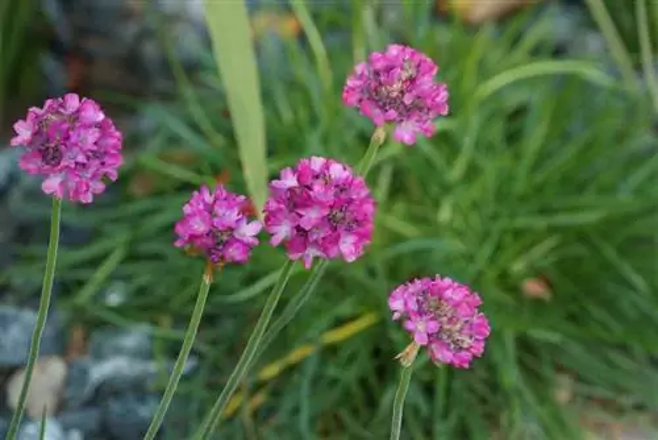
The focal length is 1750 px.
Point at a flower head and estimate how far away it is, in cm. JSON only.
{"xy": [320, 211], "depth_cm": 33.3}
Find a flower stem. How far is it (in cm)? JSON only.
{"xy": [323, 264], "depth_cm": 36.5}
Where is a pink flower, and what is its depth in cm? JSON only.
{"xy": [70, 146], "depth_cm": 34.0}
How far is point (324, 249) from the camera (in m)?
0.34
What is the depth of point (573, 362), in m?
0.55
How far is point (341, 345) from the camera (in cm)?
53.7
